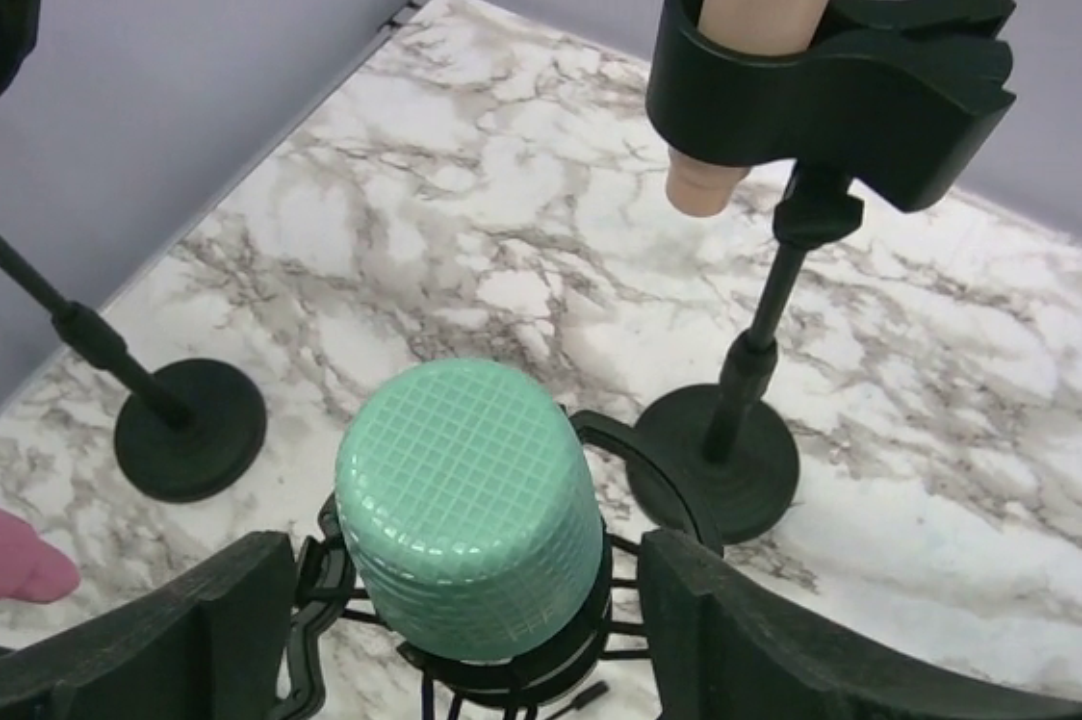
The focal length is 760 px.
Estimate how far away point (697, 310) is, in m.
0.544
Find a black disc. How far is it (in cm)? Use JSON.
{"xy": [185, 464], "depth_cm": 51.8}
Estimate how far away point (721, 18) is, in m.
0.211
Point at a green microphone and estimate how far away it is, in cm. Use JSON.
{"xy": [466, 503], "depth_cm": 10.6}
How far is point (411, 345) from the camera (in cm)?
55.6
